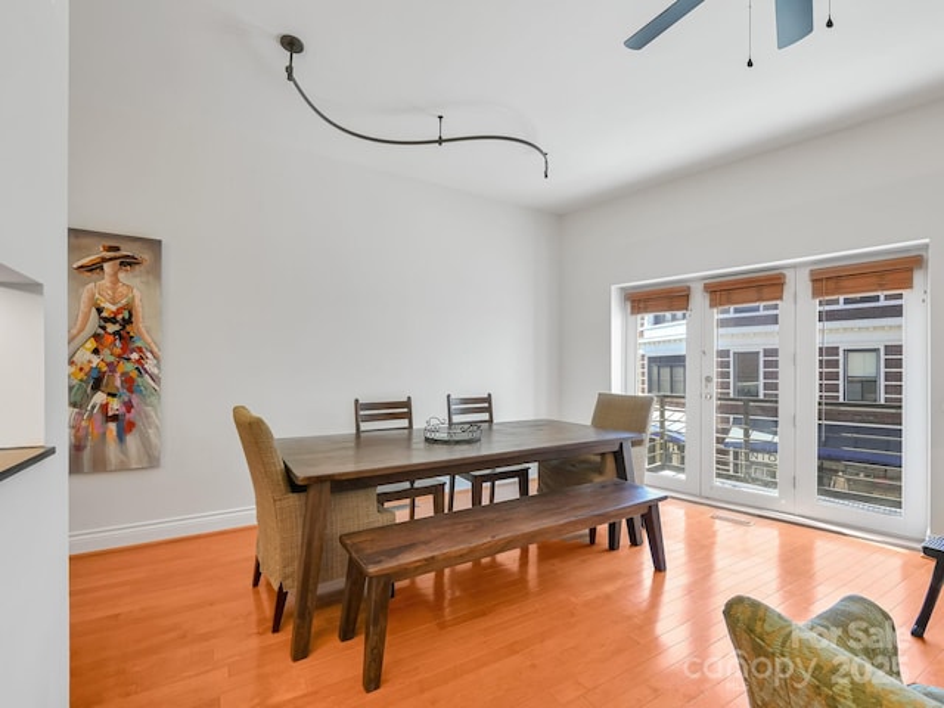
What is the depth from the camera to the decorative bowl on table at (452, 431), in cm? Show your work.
Edge pixels: (423, 429), (481, 436)
Actual size across the view: about 35.5 cm
Size in the image = sqrt((481 - 423)^2 + (436 - 429)^2) = 58 px
Focal length: about 440 px
Distance from the camera = focal length * actual size / size in the image = 440 * 35.5 / 58 = 269.3 cm
